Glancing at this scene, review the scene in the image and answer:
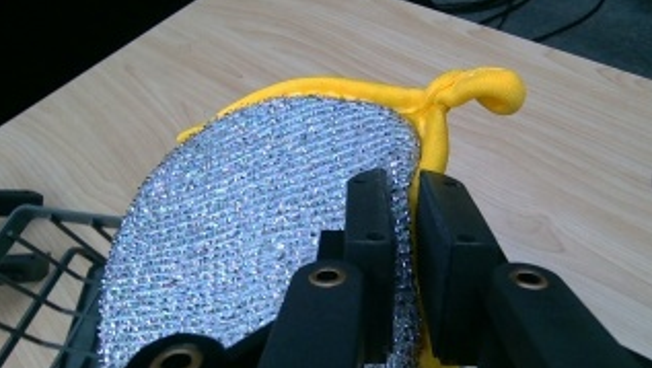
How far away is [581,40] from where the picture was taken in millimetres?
1242

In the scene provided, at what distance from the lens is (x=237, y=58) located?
1.552 feet

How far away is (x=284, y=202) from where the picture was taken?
105 millimetres

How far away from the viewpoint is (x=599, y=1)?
132.6 cm

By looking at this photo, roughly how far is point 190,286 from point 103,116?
41.6 centimetres

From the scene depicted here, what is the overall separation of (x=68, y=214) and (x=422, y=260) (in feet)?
0.686

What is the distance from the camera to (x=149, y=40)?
537mm

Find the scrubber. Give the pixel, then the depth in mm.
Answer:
[260, 225], 105 mm

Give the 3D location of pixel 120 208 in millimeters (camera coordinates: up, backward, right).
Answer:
(-20, -380, -167)

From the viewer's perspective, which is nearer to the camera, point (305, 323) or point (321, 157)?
point (305, 323)

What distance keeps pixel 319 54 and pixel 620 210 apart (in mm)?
298

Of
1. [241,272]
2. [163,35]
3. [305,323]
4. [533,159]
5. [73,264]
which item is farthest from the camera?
[163,35]

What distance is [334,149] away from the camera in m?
0.109

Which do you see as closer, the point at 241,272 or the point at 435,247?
the point at 435,247

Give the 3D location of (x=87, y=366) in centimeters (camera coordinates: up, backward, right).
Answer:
(-10.8, -27.1, -13.9)

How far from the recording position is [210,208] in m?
0.113

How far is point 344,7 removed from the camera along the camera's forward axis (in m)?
0.487

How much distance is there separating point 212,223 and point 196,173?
0.017 meters
